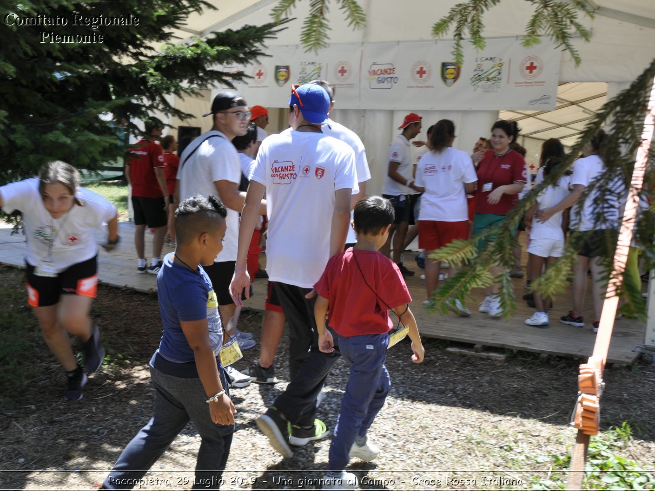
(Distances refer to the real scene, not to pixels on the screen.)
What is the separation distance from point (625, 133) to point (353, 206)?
2.23m

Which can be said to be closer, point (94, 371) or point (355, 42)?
point (94, 371)

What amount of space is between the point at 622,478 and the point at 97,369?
370 cm

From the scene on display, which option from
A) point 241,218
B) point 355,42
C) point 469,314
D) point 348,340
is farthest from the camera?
point 355,42

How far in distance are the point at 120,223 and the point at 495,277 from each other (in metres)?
11.5

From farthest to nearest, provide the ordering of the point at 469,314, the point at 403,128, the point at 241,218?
the point at 403,128
the point at 469,314
the point at 241,218

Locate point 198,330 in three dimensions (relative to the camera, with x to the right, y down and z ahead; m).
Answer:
(-0.55, 0.36, 2.48)

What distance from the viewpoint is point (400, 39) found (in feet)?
28.9

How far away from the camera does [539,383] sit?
4.70 meters

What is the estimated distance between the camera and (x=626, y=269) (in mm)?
1432

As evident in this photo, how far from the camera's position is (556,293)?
1.57 m

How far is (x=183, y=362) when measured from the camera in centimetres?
264

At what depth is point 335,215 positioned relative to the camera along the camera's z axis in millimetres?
3361

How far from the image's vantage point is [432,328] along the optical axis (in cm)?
564

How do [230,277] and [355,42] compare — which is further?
[355,42]

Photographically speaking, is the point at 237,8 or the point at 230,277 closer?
the point at 230,277

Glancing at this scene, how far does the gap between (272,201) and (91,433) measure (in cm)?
193

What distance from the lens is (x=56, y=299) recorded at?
4.08m

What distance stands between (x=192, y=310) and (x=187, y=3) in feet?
12.4

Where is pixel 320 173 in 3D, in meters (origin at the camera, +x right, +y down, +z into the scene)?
(-0.04, -0.42, 3.44)

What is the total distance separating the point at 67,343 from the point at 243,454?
161 cm

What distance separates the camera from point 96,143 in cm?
380

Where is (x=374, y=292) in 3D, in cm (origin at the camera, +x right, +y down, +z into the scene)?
(24, 24, 300)
